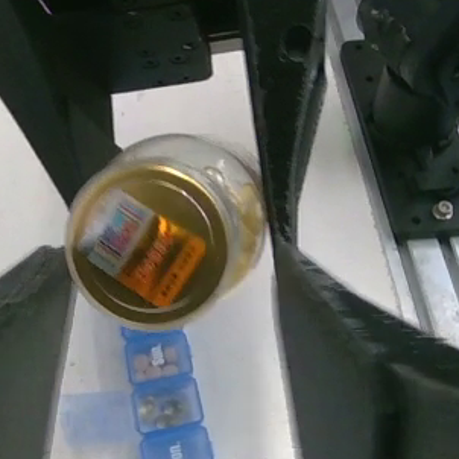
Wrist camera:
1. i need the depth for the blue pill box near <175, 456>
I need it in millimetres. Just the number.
323
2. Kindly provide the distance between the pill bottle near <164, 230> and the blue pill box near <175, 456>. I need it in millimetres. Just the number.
233
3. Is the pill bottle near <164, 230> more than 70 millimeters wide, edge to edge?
No.
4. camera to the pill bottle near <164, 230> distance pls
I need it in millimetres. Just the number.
134
